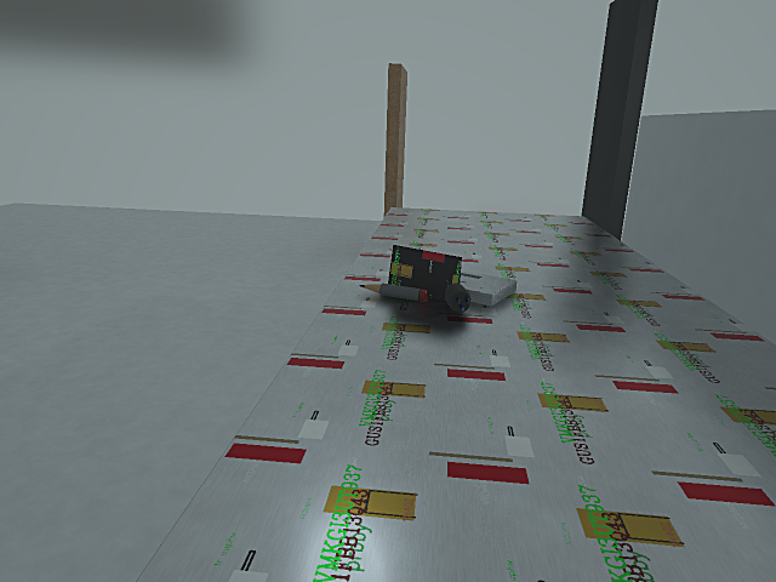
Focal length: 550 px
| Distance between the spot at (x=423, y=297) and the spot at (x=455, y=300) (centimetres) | 5.8 centimetres |
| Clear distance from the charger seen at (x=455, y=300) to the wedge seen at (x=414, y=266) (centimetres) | 0.6 centimetres |
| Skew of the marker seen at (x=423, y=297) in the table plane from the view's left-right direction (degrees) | 24° |
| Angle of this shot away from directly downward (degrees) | 73° |
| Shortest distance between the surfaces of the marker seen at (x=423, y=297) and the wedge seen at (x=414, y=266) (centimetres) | 1.6 centimetres |
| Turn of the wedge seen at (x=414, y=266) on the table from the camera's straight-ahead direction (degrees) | 54° |
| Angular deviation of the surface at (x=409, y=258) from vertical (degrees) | 10° |
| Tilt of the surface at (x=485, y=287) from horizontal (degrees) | 2° |
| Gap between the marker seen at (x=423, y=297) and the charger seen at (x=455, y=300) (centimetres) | 2.7 centimetres |
